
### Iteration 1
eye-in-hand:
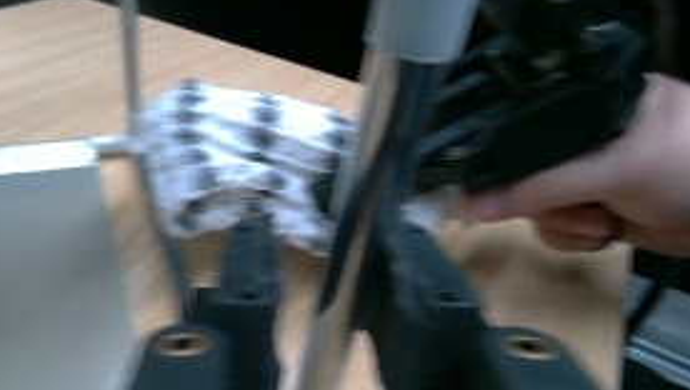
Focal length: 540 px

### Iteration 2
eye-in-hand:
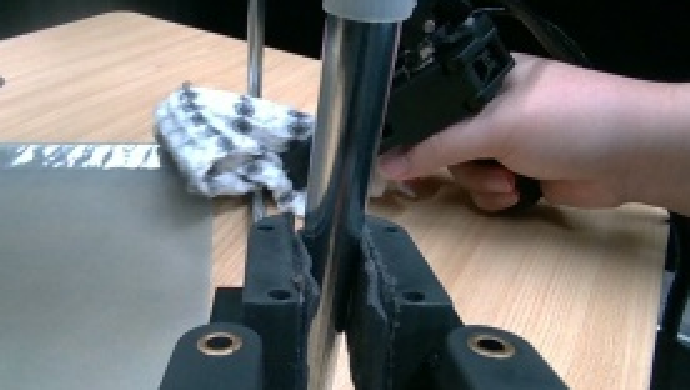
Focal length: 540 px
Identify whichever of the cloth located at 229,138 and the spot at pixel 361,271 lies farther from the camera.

the cloth located at 229,138

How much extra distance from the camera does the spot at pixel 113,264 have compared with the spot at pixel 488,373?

approximately 19.8 centimetres

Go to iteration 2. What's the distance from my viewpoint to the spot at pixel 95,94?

approximately 43.9 centimetres

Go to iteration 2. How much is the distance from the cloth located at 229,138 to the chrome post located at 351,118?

approximately 24.1 centimetres

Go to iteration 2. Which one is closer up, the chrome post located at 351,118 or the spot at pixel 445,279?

the chrome post located at 351,118

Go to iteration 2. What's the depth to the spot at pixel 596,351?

approximately 26.3 centimetres

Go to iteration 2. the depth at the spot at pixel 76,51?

approximately 51.6 centimetres

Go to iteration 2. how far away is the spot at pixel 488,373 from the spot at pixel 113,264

approximately 24.1 centimetres

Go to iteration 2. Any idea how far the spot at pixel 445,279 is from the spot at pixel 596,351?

approximately 7.5 centimetres

